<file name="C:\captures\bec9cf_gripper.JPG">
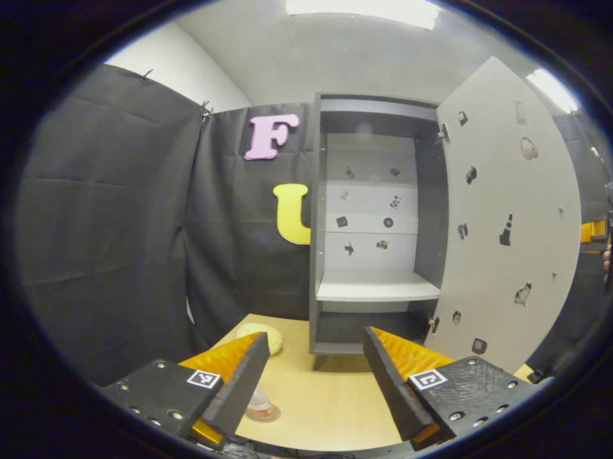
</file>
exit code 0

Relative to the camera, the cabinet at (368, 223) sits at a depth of 759 mm.
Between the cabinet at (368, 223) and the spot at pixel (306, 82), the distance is 2219 mm.
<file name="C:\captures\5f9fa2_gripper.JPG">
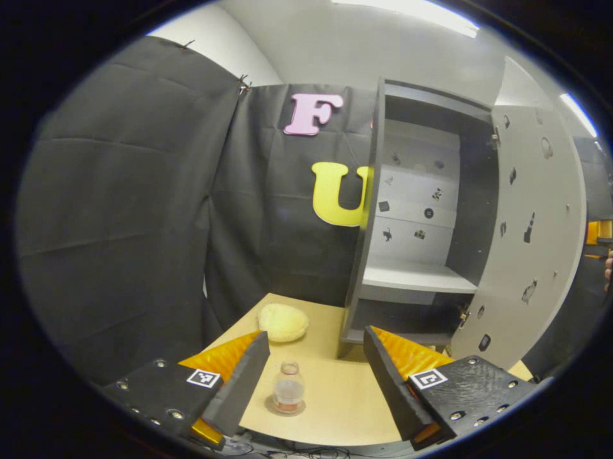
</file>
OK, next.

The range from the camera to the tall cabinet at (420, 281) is 494 mm.
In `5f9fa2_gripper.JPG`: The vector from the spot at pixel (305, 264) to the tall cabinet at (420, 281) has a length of 547 mm.
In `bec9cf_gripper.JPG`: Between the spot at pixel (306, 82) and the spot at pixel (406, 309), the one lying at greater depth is the spot at pixel (306, 82).
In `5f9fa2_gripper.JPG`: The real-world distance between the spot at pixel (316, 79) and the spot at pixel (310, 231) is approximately 1715 mm.
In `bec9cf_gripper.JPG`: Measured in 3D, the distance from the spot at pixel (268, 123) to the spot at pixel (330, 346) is 1238 mm.
